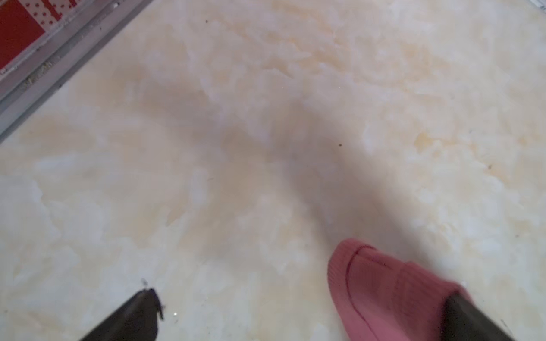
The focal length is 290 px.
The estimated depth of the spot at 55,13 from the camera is 25.1 cm.
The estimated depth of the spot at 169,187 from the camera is 20.6 cm.
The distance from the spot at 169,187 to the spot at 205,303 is 7.4 cm.
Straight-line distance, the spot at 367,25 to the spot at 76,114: 24.7 cm.
